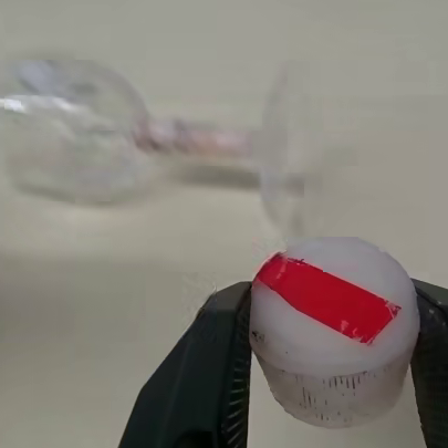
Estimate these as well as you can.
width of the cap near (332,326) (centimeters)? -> 3.1 cm
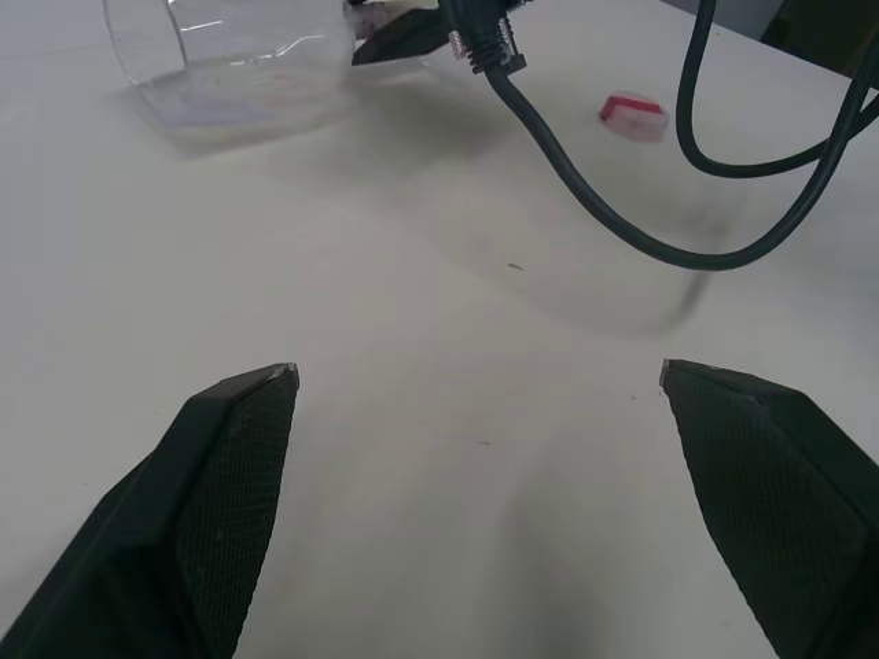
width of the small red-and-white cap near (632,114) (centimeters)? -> 3.9 cm
